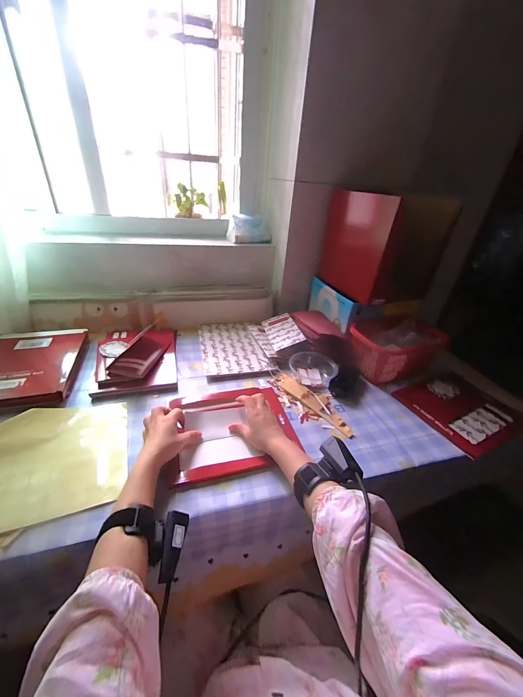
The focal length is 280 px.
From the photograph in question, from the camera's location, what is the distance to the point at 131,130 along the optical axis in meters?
0.993

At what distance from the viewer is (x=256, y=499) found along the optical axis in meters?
0.427

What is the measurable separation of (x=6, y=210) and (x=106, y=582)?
2.704 feet

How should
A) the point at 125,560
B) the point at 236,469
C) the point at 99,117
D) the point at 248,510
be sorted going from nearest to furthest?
the point at 125,560 → the point at 248,510 → the point at 236,469 → the point at 99,117

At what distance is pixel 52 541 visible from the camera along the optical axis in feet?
1.173

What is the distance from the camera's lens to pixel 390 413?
60.7 cm

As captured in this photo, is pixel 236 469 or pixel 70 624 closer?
pixel 70 624

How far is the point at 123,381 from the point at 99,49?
3.390 ft

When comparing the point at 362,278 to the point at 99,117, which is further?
the point at 99,117

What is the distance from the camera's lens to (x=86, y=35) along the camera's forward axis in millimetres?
825

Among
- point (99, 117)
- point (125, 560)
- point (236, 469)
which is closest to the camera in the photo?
point (125, 560)

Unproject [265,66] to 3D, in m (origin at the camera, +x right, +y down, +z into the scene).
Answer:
(0.012, -0.775, 0.769)

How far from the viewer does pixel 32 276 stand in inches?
27.71

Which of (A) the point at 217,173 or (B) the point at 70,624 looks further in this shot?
(A) the point at 217,173

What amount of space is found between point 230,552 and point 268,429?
8.72 inches

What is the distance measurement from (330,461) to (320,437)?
0.456ft

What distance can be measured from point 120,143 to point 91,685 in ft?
4.329

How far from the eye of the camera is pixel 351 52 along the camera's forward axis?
616mm

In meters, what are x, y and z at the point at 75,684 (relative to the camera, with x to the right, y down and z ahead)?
(-0.136, 0.247, 0.205)

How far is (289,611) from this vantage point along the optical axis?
0.445 m

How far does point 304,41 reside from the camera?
61.2cm

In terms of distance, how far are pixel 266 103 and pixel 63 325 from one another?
2.822 ft

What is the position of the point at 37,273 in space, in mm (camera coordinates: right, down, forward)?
(-570, -191, 711)
